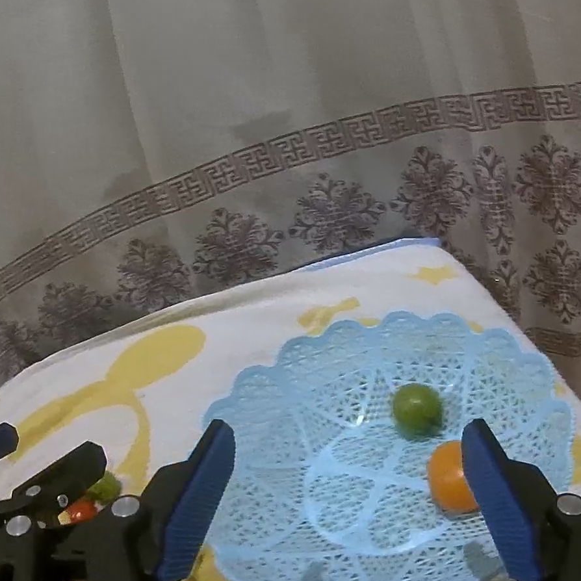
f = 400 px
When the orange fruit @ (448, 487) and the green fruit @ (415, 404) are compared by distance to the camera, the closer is the orange fruit.
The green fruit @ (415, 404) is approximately 0.032 m in width.
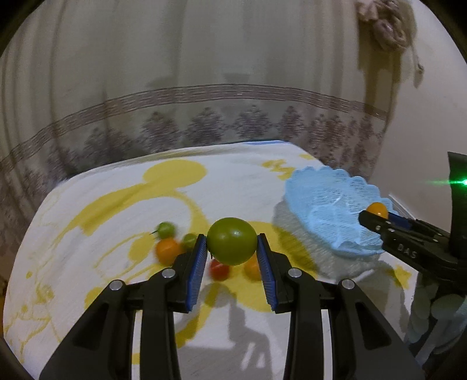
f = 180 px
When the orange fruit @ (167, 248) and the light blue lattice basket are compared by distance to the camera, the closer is the orange fruit.
